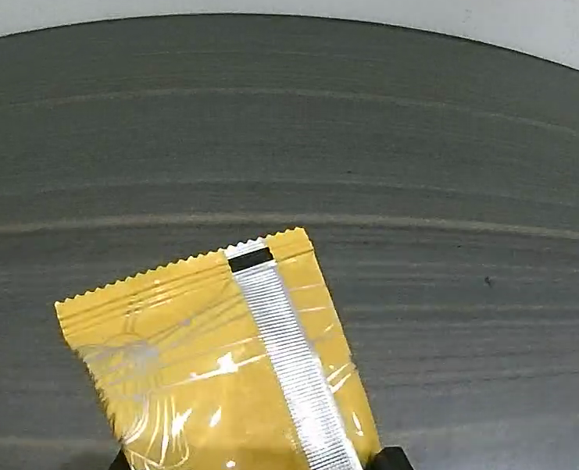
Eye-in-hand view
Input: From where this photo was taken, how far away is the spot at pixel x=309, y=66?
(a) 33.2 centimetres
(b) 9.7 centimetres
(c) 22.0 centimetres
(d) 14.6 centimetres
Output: c
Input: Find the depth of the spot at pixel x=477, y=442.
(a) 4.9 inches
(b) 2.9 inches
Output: a
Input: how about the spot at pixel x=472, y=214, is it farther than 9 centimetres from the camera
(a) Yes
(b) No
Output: a
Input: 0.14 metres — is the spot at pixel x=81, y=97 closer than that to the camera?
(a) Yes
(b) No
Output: b
